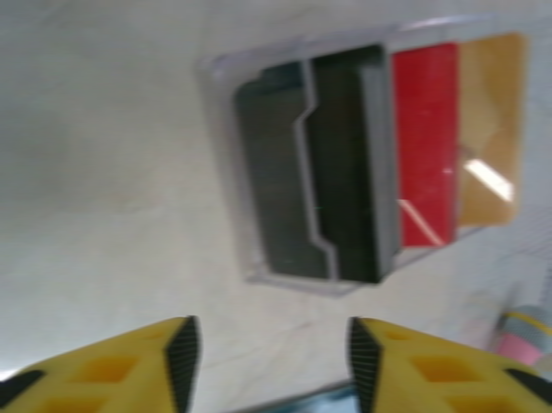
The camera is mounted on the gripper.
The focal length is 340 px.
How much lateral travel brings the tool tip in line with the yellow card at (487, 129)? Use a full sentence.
Seen from the wrist camera, the yellow card at (487, 129) is offset from the fingertips by 95 millimetres right.

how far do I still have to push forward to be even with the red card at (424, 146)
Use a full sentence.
Projected onto the approach axis, the distance from the fingertips to the red card at (424, 146) comes to 68 millimetres.

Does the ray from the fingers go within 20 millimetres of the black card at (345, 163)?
no

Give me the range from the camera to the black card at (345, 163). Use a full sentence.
The range from the camera to the black card at (345, 163) is 124 millimetres.

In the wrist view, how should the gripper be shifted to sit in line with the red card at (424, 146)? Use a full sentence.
Aligning the claw with the red card at (424, 146) in the end effector's frame takes 63 millimetres right and 34 millimetres up.

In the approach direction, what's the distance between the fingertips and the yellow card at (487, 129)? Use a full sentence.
Along the tool axis, the yellow card at (487, 129) sits beyond the tool tip by 80 millimetres.

